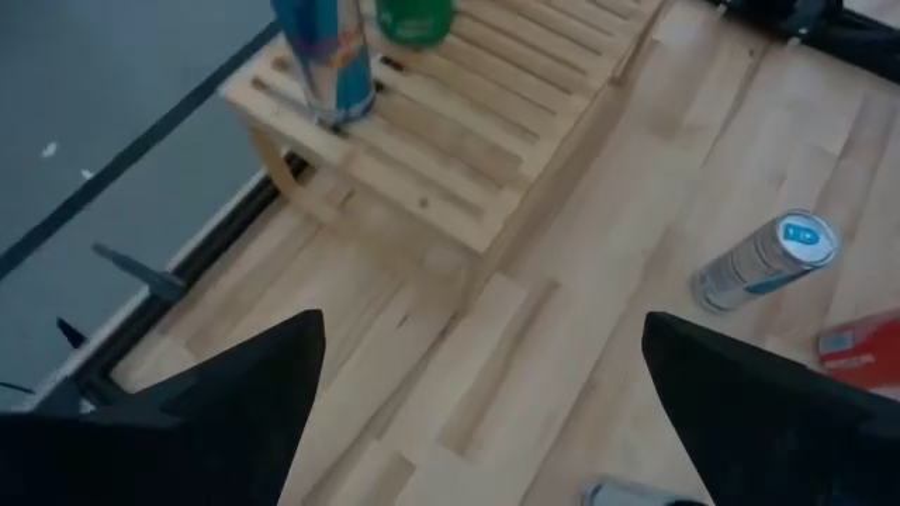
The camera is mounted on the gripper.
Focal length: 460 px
The overall length of the slim can @ (792, 246) works out to 13.7 cm.
The slim can @ (792, 246) is approximately 5.3 cm in width.
Judging by eye, the green aluminium can @ (404, 23) is 35.1 cm from the camera.
A straight line from the slim can @ (792, 246) to the green aluminium can @ (404, 23) would be 35.6 cm long.
